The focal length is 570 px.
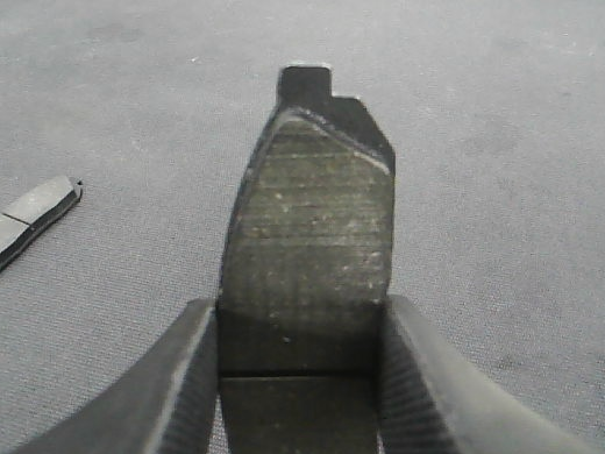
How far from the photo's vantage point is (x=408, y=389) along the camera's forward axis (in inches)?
3.79

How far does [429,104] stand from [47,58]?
41.9cm

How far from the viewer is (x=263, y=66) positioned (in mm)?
598

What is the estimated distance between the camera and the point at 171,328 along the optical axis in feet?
0.356

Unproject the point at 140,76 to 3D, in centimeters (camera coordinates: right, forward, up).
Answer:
(-17.0, 59.3, 15.8)

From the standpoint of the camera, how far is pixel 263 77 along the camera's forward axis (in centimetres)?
58.3

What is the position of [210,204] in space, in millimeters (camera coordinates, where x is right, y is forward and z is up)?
(-73, 452, 18)

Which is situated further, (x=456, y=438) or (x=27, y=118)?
(x=27, y=118)

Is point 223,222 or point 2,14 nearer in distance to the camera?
point 223,222

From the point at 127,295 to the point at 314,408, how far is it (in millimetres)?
299

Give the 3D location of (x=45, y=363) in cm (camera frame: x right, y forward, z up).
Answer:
(-15.8, 36.1, -8.4)

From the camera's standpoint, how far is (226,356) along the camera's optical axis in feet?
0.388

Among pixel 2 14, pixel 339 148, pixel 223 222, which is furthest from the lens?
pixel 2 14

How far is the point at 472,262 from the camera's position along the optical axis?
1.310 feet

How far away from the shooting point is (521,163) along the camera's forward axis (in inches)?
18.46

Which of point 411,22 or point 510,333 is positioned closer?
point 510,333

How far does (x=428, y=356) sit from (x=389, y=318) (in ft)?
0.062

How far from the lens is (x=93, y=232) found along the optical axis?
0.437m

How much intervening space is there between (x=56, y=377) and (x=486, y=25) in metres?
0.557

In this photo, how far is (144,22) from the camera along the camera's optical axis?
0.684 meters

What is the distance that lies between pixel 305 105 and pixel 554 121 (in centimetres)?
45.9

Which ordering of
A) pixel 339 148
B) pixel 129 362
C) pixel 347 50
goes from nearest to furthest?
pixel 339 148, pixel 129 362, pixel 347 50

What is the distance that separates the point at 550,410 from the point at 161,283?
25.3 centimetres
